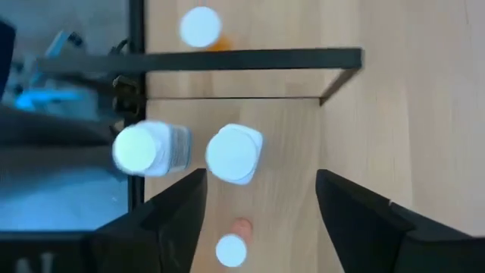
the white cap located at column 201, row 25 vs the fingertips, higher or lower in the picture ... higher
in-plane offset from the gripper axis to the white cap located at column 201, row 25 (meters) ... 0.056 to the left; 0.074 up
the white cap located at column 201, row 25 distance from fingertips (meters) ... 0.211
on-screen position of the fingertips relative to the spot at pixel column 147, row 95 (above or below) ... below
